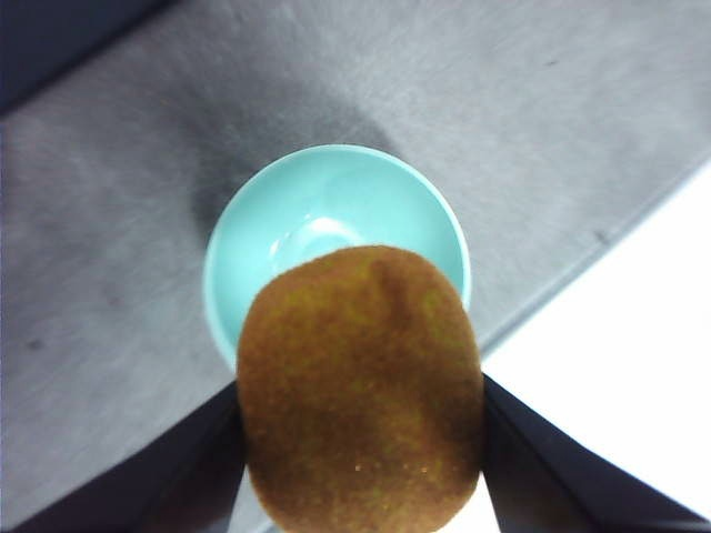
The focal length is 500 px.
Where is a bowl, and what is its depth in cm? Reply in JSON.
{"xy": [321, 215], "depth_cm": 27.3}
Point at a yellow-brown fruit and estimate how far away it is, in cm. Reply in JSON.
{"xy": [361, 389], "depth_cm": 9.6}
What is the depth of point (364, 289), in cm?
9.9
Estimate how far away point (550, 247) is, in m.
0.299
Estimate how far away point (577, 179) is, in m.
0.300
